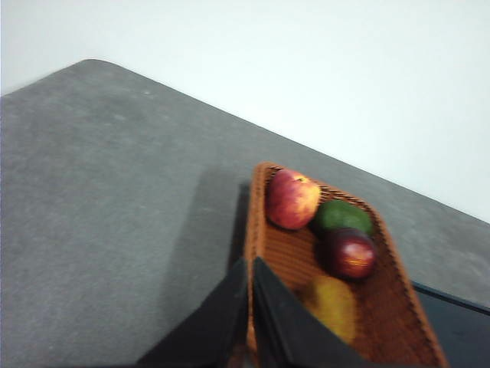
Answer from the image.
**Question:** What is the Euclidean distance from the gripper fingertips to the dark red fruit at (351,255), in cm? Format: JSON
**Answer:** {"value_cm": 29.8}

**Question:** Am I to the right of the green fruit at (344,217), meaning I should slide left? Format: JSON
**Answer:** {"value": false}

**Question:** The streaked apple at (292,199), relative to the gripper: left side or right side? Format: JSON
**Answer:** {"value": "right"}

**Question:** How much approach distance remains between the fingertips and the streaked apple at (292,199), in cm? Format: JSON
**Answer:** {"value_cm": 28.5}

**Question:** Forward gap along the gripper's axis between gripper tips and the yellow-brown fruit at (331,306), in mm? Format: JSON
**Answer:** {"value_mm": 147}

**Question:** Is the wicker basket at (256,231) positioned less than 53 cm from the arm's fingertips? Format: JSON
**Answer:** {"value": true}

